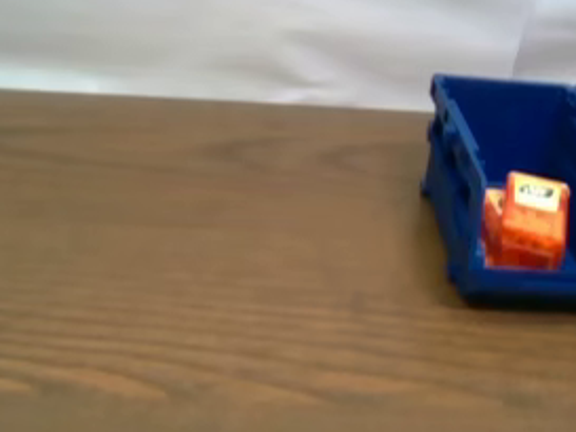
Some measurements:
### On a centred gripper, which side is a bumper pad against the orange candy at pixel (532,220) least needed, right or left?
left

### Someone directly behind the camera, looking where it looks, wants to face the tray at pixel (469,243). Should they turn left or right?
right

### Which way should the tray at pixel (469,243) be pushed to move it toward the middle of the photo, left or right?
left

